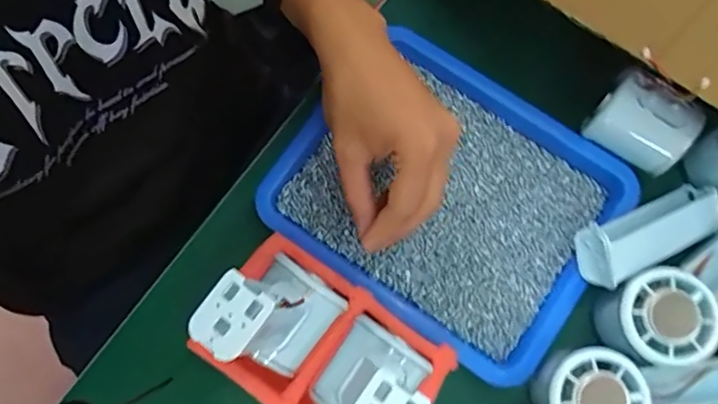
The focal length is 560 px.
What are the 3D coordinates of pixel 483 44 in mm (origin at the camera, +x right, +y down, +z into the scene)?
(99, -124, 442)

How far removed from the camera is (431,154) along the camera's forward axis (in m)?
0.30

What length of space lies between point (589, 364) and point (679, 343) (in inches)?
2.08

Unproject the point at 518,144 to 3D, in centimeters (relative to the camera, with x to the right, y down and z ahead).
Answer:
(11.5, -4.2, 40.6)

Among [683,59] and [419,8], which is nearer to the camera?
[683,59]

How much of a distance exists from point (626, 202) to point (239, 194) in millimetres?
270

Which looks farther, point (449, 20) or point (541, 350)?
point (449, 20)

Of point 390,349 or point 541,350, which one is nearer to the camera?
point 390,349

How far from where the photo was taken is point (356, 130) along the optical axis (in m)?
0.31

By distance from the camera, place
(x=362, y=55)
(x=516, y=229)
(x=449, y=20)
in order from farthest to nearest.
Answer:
(x=449, y=20) > (x=516, y=229) > (x=362, y=55)

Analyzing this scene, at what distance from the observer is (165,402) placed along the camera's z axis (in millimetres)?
376

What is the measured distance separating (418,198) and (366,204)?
37 mm

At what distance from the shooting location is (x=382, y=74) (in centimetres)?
31.5

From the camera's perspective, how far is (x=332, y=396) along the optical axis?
1.044 feet

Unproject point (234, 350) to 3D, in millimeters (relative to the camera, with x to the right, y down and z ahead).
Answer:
(-51, 61, 230)

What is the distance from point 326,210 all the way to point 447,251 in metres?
0.09

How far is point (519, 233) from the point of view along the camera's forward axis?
1.301 feet

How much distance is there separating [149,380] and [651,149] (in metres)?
0.37

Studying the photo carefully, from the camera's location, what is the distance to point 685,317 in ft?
1.08

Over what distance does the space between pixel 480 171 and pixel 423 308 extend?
0.347 feet

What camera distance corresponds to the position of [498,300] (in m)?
0.38

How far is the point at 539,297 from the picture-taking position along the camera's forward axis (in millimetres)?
380

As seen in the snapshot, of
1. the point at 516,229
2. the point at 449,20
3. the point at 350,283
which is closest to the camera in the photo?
the point at 350,283
